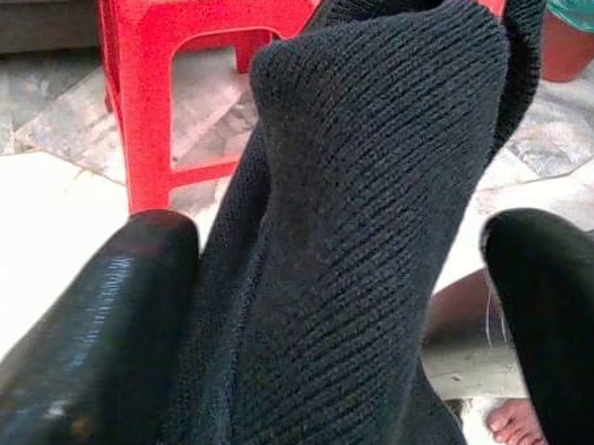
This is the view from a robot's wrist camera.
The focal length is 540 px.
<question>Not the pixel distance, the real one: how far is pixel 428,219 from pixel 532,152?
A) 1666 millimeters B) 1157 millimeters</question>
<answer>B</answer>
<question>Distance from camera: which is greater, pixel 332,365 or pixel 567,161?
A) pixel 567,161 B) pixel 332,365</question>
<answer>A</answer>
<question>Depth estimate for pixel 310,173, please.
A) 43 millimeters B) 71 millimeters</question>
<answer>B</answer>
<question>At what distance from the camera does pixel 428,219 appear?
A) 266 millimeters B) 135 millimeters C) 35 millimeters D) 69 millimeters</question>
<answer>D</answer>
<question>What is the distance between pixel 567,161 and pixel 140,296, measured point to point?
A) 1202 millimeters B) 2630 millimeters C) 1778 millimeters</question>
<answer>A</answer>
